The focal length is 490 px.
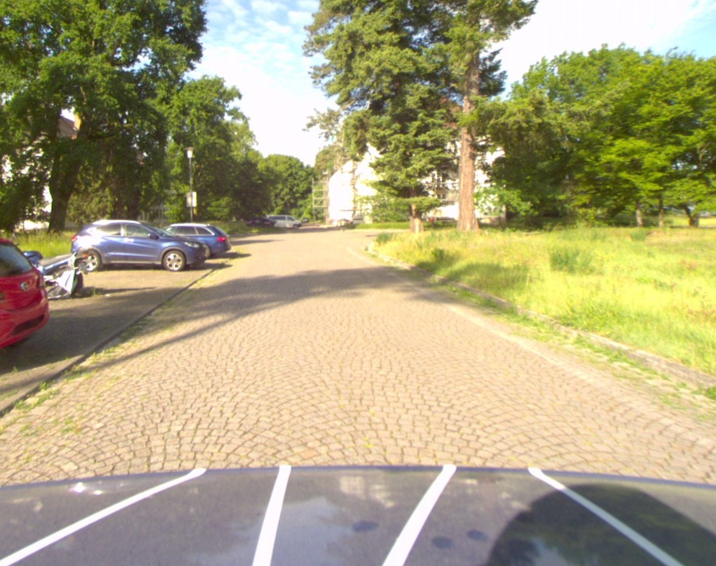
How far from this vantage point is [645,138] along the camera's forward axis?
3295 centimetres

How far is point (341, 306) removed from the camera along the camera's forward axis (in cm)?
905

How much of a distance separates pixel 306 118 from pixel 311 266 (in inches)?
685

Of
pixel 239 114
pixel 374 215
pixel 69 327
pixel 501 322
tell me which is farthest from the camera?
pixel 239 114

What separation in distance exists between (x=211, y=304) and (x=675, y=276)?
403 inches

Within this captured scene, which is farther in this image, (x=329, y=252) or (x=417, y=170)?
(x=417, y=170)

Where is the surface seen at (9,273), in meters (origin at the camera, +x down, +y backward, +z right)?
(-0.08, -5.35, -4.24)

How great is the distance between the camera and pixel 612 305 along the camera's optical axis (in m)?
8.71

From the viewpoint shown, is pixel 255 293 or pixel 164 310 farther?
pixel 255 293

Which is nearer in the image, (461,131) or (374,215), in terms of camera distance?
(461,131)

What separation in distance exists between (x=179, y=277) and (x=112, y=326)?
21.7ft

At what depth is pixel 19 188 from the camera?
1138 inches

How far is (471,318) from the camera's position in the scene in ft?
28.9

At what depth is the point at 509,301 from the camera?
9.14m

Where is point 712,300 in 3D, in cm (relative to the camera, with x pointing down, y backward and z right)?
(21, -923, 577)

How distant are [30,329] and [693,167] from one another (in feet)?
129

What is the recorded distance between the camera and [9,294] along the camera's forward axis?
486 cm

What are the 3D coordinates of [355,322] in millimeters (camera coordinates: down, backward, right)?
(588, -7804, -130)

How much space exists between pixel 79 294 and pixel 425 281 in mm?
8577

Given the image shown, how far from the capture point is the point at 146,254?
14063 mm

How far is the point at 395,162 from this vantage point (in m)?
26.5

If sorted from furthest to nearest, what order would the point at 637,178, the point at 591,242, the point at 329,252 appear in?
1. the point at 637,178
2. the point at 329,252
3. the point at 591,242

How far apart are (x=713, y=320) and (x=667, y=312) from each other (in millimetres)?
860
